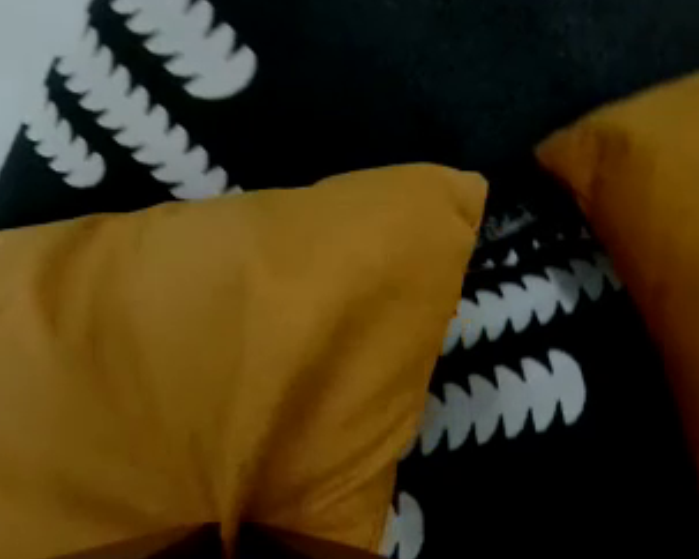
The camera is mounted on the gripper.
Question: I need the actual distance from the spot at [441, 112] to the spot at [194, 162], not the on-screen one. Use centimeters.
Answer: Close to 15.7 cm.

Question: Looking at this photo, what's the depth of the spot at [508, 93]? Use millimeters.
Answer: Around 200 mm.

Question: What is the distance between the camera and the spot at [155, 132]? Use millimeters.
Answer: I'd say 209 mm.

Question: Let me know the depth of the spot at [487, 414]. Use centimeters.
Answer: 20.8 cm from the camera.

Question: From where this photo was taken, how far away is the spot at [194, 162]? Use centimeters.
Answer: That's 22.4 cm.

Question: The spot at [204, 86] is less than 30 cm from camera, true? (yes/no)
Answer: yes

